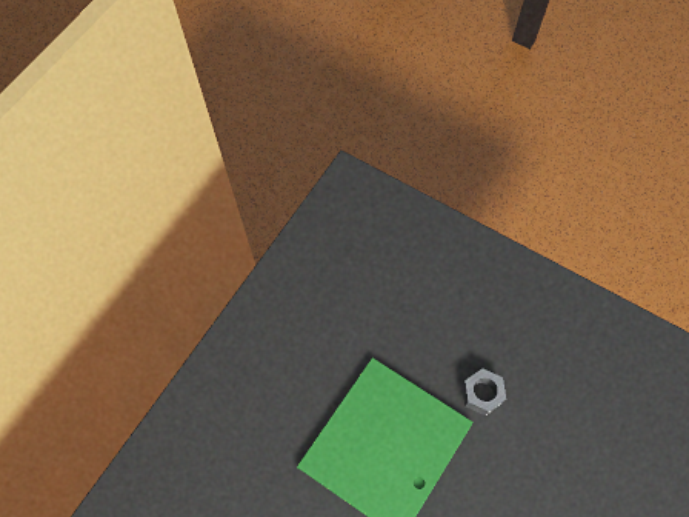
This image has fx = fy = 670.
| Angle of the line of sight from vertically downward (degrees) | 26 |
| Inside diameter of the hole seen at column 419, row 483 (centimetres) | 1 |
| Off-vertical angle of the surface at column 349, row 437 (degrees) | 90 |
